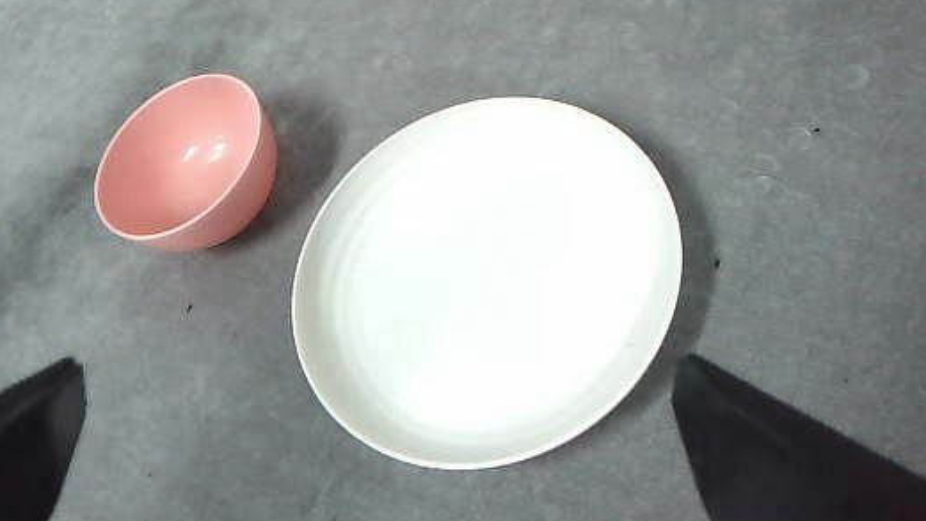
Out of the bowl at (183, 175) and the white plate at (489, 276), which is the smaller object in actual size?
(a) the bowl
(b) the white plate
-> (a) the bowl
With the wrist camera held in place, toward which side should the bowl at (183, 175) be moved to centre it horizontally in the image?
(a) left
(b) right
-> (b) right
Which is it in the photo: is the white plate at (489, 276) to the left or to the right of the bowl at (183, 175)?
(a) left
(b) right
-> (b) right
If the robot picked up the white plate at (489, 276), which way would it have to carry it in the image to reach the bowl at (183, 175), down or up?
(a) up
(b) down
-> (a) up
